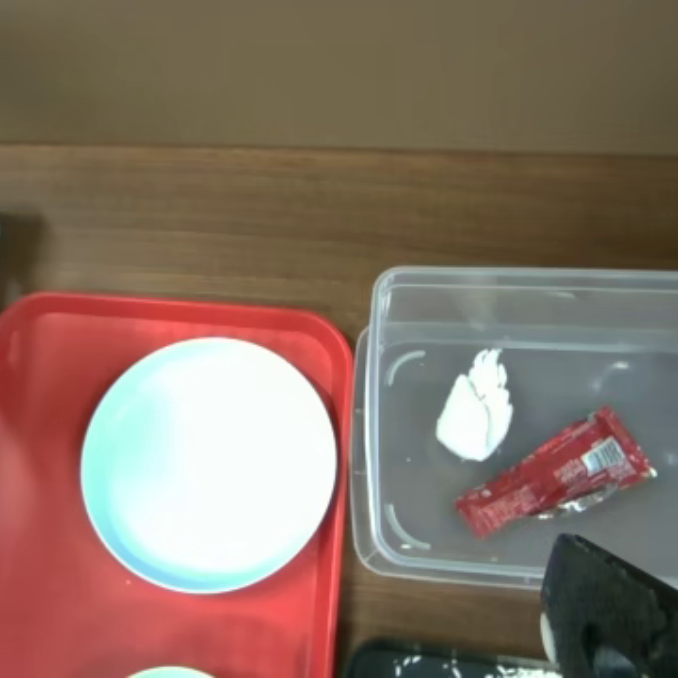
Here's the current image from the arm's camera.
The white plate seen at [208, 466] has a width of 18.6 centimeters.
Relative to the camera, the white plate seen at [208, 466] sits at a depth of 45.5 centimeters.
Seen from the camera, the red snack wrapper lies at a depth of 41.8 centimeters.
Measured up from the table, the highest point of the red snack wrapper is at 2.1 centimeters.
